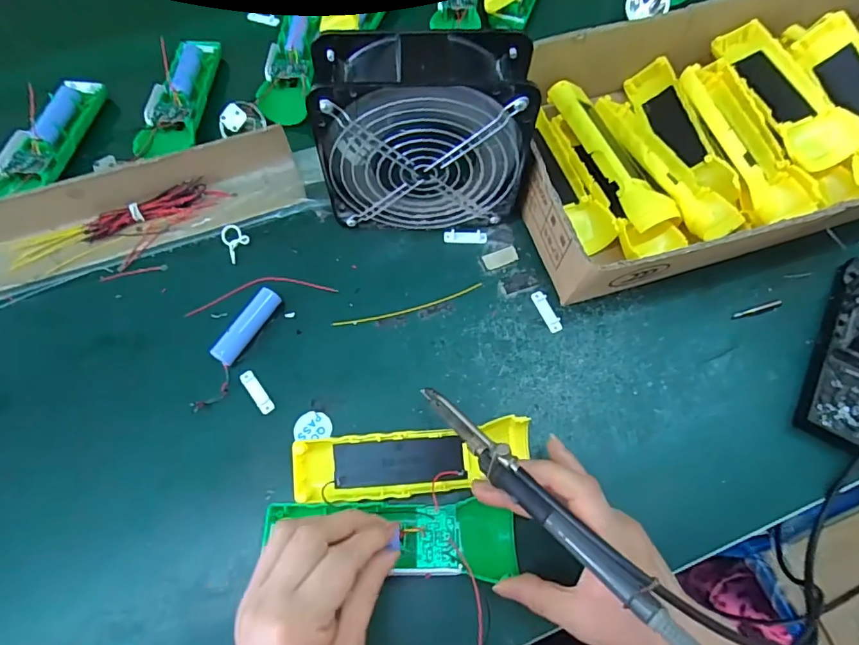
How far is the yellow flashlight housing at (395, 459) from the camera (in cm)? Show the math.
Edges: (292, 477), (530, 448)
True size ≈ 16.6 cm
Size in the image = √((530 - 292)² + (477 - 448)²) = 240 px
Focal length ≈ 500 px
Depth = focal length × true size / size in the image = 500 × 16.6 / 240 = 34.6 cm
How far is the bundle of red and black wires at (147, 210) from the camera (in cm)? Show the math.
Edges: (83, 240), (214, 189)
True size ≈ 12.1 cm
Size in the image = √((214 - 83)² + (240 - 189)²) = 141 px
Depth = focal length × true size / size in the image = 500 × 12.1 / 141 = 42.9 cm
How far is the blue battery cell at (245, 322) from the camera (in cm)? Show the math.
Edges: (275, 292), (217, 361)
True size ≈ 7.0 cm
Size in the image = √((275 - 217)² + (361 - 292)²) = 90 px
Depth = focal length × true size / size in the image = 500 × 7.0 / 90 = 38.9 cm
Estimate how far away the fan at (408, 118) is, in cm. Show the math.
Edges: (306, 102), (540, 102)
True size ≈ 18.0 cm
Size in the image = 540 - 306 = 234 px
Depth = focal length × true size / size in the image = 500 × 18.0 / 234 = 38.5 cm
